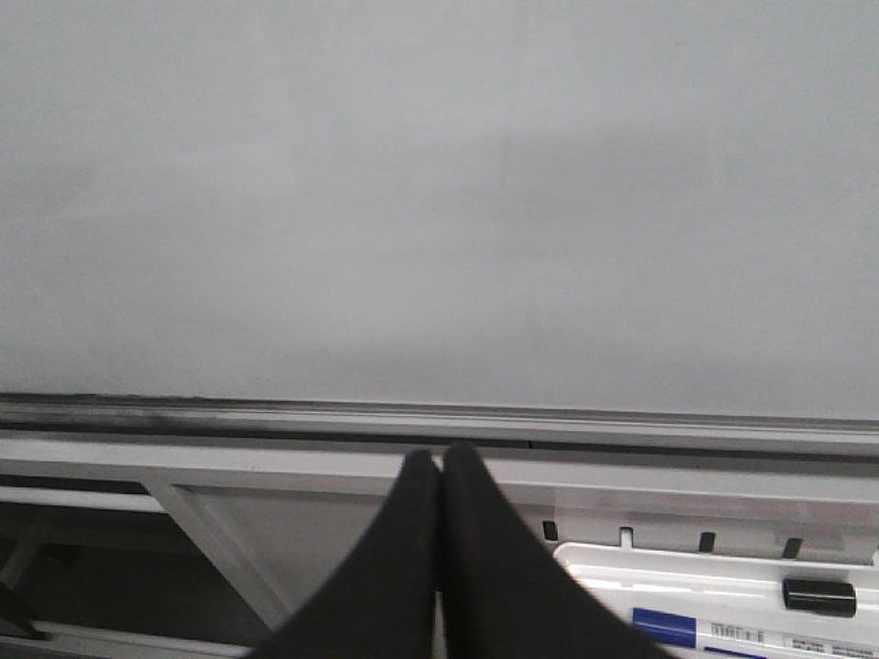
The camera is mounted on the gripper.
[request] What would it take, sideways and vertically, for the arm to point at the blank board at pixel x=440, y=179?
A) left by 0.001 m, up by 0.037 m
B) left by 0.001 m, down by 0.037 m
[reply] A)
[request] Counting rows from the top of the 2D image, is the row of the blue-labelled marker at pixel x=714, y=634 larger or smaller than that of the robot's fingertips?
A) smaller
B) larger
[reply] B)
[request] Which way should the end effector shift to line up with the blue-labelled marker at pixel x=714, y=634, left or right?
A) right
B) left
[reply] A)
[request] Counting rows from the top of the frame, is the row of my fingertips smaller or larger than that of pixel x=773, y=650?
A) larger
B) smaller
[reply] B)
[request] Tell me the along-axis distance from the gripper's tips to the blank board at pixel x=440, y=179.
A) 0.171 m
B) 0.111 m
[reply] B)
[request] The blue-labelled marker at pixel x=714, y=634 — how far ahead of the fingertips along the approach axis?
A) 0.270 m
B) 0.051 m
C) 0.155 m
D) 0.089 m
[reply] C)
